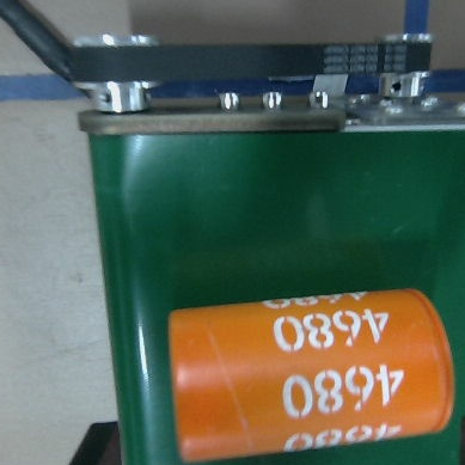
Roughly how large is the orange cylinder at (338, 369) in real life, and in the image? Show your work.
Actual size ≈ 8.3 cm
Endpoints: (173, 387), (451, 357)
Size in the image = √((451 − 173)² + (387 − 357)²) = 280 px
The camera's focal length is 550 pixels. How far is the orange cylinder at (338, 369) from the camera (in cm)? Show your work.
Depth = focal length × actual size / size in the image = 550 × 8.3 / 280 = 16.3 cm
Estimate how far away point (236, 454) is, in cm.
16.2
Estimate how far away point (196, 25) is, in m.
0.225
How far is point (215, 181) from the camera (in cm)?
17.4
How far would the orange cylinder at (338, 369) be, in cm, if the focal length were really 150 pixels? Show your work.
Depth = focal length × actual size / size in the image = 150 × 8.3 / 280 = 4.4 cm
